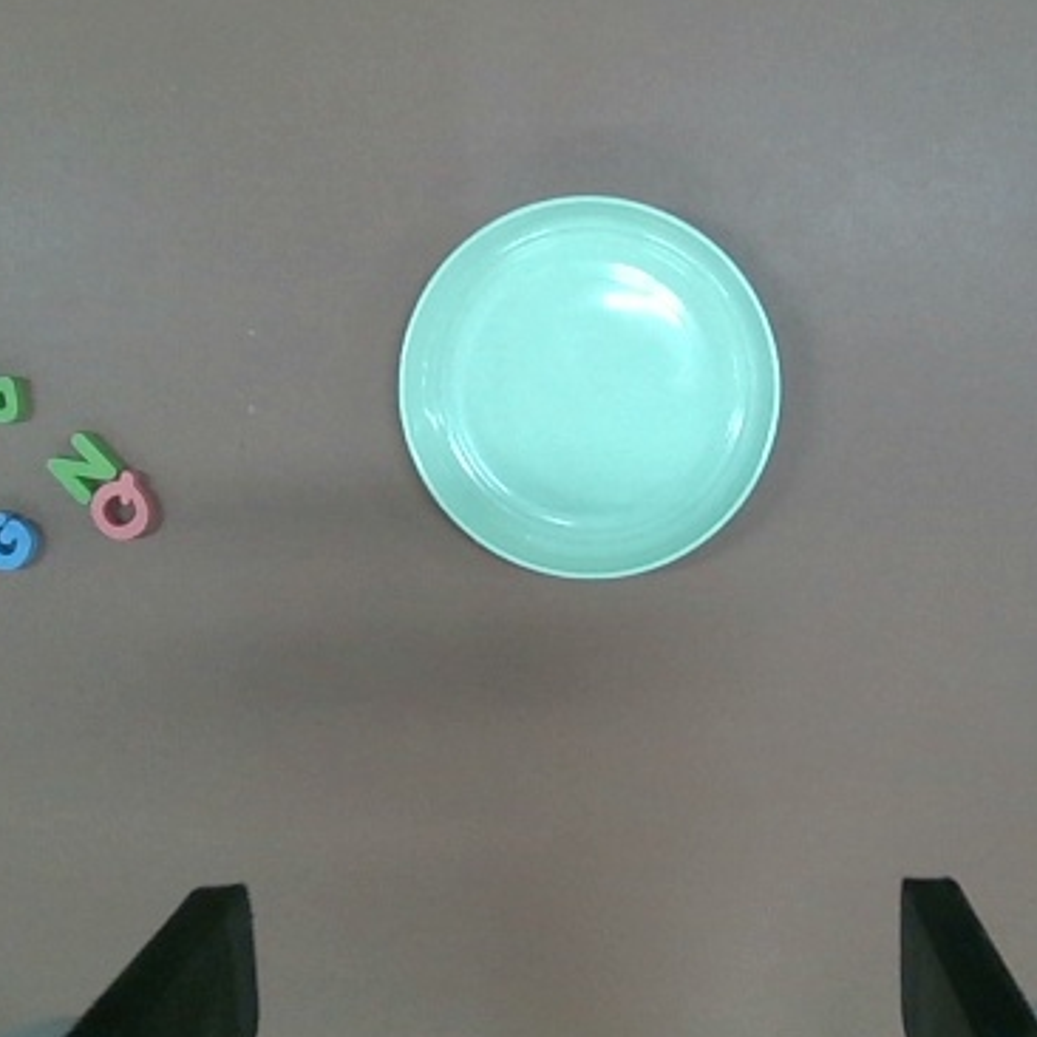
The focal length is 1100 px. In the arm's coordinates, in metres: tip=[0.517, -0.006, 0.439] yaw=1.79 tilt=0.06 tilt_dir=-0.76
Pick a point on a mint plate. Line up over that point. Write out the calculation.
Mint plate: at (587, 386)
Spot straight below the gripper: (660, 494)
Error right in the image ~ -0.038 m
Error up in the image ~ 0.059 m
Image right, in the arm's axes = (cos(yaw), sin(yaw)) = (cos(1.79), sin(1.79)) = (-0.217, 0.976)
Image up, in the arm's axes = (-sin(yaw), cos(yaw)) = (-0.976, -0.217)
Move = error right * image right + error up * image up = -0.038 * (-0.217, 0.976) + 0.059 * (-0.976, -0.217) = (-0.049, -0.050) m
Target = tip + move = (0.517, -0.006) + (-0.049, -0.050) = (0.468, -0.056) m
Distance to move = sqrt((-0.049)**2 + (-0.050)**2) = 0.070 m
Lined up before the move (within 0.02 m)? 0.070 >= 0.02, so no
